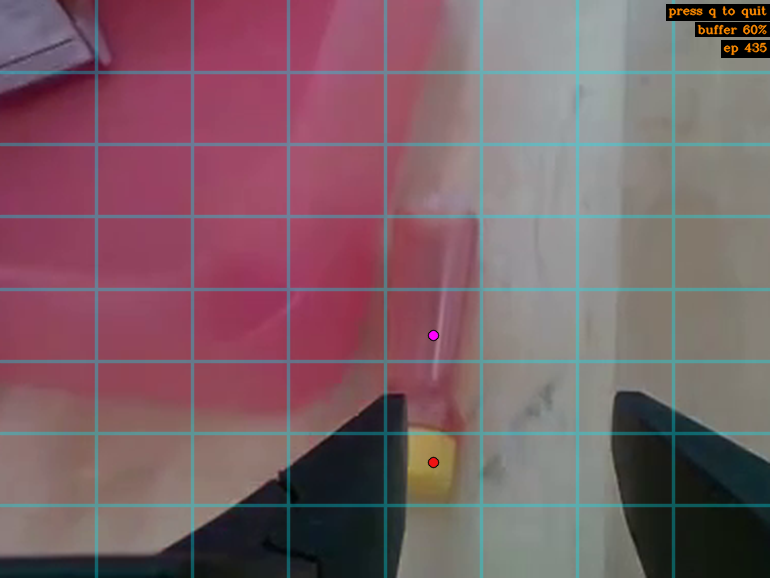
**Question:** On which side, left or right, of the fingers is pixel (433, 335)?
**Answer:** left

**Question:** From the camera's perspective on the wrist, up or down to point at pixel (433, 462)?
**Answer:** down

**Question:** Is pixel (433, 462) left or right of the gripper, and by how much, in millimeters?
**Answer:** left 13 mm

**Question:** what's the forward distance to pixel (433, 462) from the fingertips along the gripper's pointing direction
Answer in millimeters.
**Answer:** roughly 19 mm

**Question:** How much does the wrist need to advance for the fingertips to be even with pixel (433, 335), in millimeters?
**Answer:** roughly 42 mm

